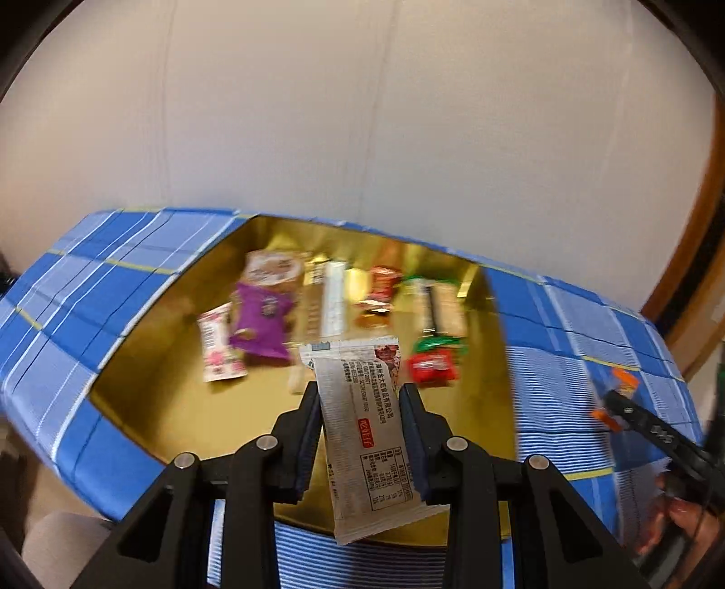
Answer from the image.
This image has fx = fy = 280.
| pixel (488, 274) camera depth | 0.373 m |
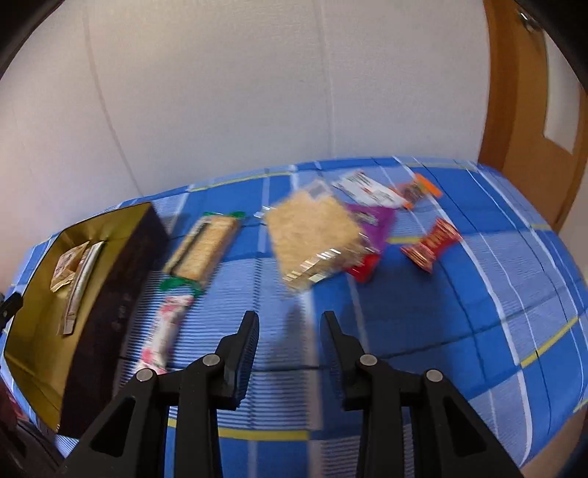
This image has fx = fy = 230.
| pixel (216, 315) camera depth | 0.175 m |
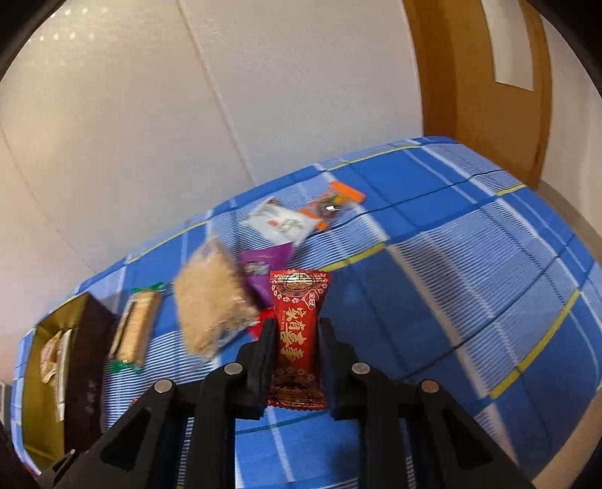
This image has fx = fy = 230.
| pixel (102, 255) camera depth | 0.343 m |
